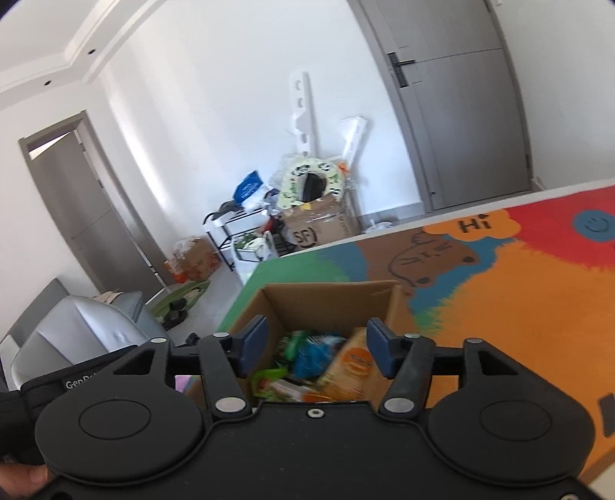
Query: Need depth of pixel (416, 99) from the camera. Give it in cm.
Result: 150.1 centimetres.
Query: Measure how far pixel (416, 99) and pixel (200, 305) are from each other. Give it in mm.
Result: 2126 millimetres.
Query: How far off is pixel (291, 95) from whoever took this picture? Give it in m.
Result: 1.661 metres.
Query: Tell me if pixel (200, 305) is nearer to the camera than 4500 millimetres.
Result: Yes.
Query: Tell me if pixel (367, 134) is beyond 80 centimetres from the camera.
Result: Yes.
